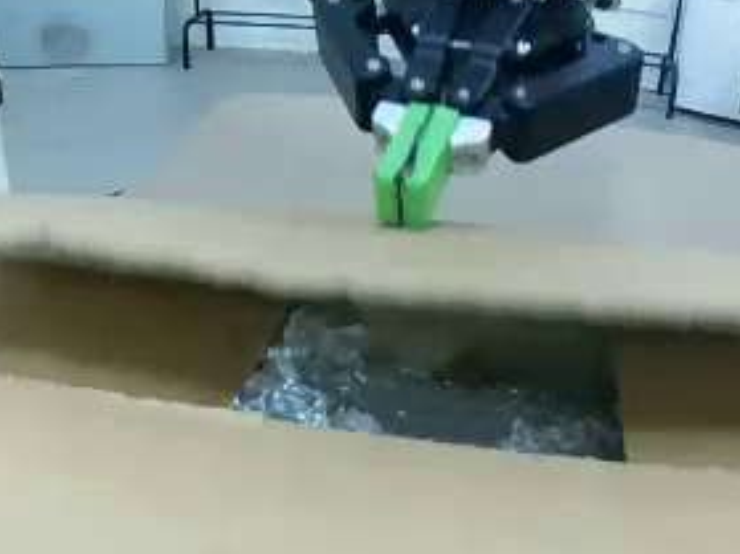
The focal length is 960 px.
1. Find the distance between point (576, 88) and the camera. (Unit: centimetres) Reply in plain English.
Point (576, 88) lies at roughly 31.4 cm from the camera.
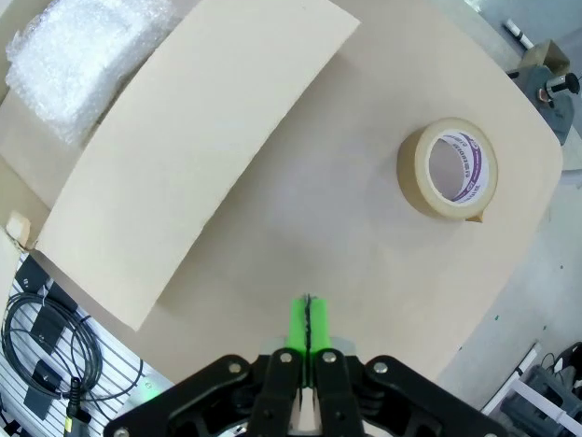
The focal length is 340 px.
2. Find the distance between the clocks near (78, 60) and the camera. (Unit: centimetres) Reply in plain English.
The clocks near (78, 60) lies at roughly 27.2 cm from the camera.
